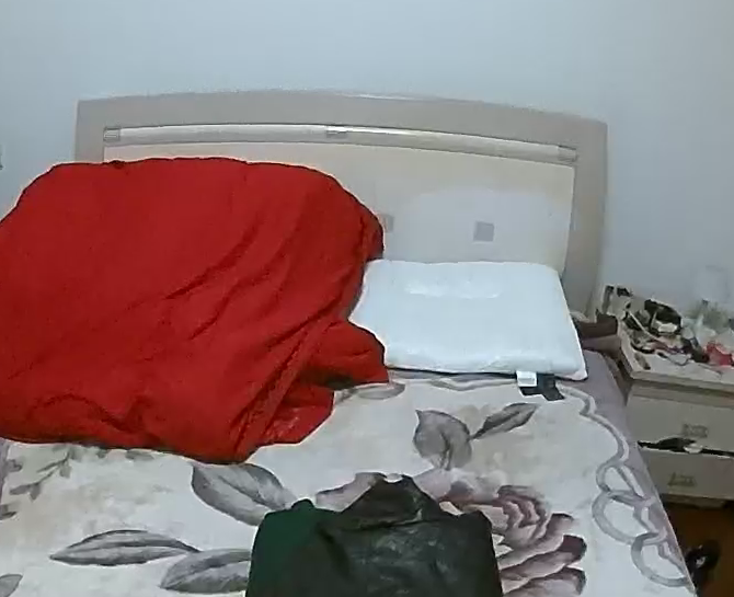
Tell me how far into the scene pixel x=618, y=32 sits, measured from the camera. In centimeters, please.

Approx. 161.5 centimeters

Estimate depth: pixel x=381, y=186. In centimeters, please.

Approx. 169.6 centimeters

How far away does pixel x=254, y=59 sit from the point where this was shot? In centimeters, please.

Approx. 171.3 centimeters

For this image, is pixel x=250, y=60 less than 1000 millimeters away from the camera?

No

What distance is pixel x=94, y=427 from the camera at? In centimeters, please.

Approx. 113.0 centimeters

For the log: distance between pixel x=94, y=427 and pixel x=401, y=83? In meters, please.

Approx. 1.149 meters

